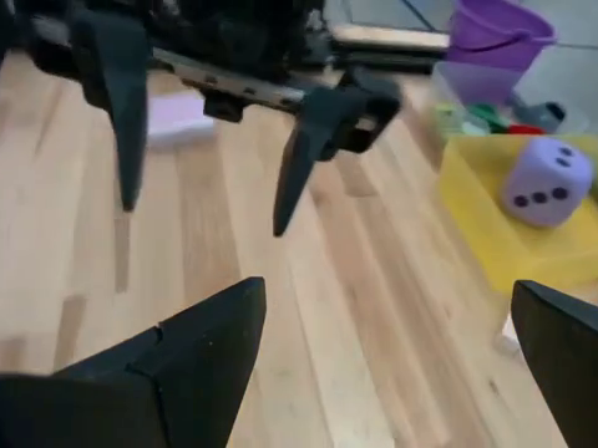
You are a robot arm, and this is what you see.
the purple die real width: 3.2 inches
